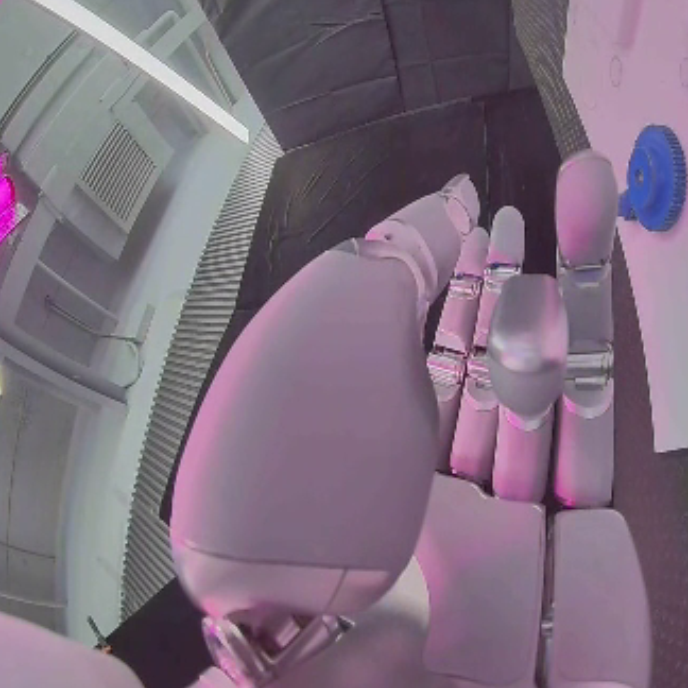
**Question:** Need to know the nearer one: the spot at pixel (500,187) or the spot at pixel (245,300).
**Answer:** That's the spot at pixel (500,187).

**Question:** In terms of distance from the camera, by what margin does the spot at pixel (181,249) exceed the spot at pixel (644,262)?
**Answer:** 131.3 cm, approximately.

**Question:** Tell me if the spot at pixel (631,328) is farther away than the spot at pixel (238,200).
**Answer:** nope

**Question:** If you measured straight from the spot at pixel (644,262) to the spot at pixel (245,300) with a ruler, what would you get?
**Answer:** Estimated: 116.9 cm.

